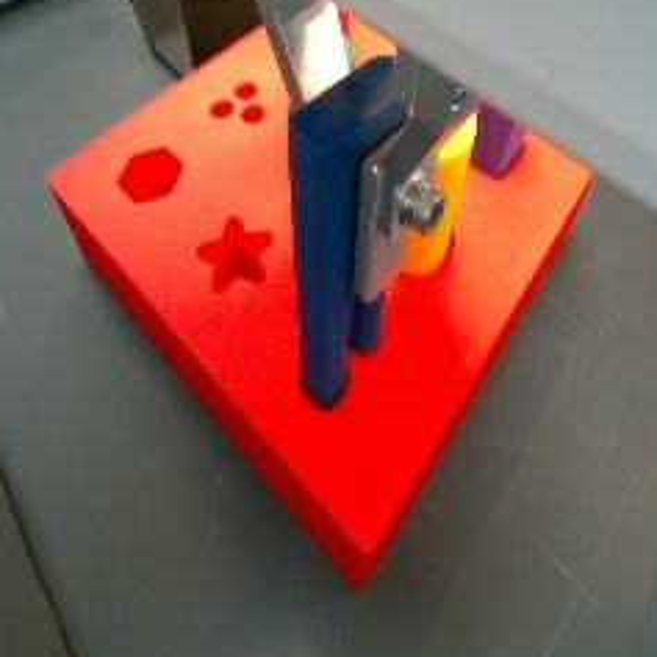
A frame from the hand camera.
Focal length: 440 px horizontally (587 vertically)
How far is the point at (173, 212) located from the point at (347, 278), in centimeters? Answer in a sentence.
I'd say 13.1 centimetres.
Tell me how far into the scene the point at (347, 278) sits, measured from the camera. Give it in centimeters. Tell me briefly.
Approximately 13.9 centimetres.
Give the depth of the point at (275, 422) relative to the camera. Give it in centimeters. Answer in a sentence.
It's roughly 17.6 centimetres from the lens.
What's the length of the vector from the point at (336, 309) to the point at (275, 422), in centimeters? Answer in a sentence.
They're about 5.1 centimetres apart.
Relative to the camera, is the point at (641, 256) farther off than the point at (381, 497)? Yes or no?
Yes.
Can you estimate how far the point at (381, 497) is from the point at (641, 256), in centimeters? Answer in a sentence.
That's roughly 23.9 centimetres.
Could you estimate how far the point at (173, 212) is from the camera, in centimeters? Answer in a sentence.
It's roughly 22.9 centimetres from the lens.
How far into the scene is the point at (345, 162), counting from the camera, in centimeters? Answer in a sentence.
The point at (345, 162) sits about 11.2 centimetres away.
